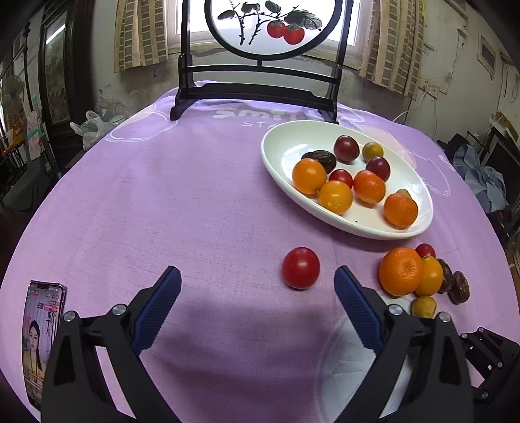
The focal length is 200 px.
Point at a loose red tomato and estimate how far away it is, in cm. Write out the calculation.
Pixel: (300, 267)
Edge pixels: (281, 268), (320, 268)
Size in pixels = 320 - 281 = 39 px
Real size ~ 3.0 cm
Distance = focal length * real size / size in pixels = 200 * 3.0 / 39 = 15.4 cm
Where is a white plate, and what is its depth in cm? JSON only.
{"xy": [325, 130], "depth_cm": 31.7}
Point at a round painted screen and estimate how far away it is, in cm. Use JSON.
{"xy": [256, 94], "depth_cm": 39.5}
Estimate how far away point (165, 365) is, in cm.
10.1
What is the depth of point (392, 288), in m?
0.14
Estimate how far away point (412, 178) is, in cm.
24.7
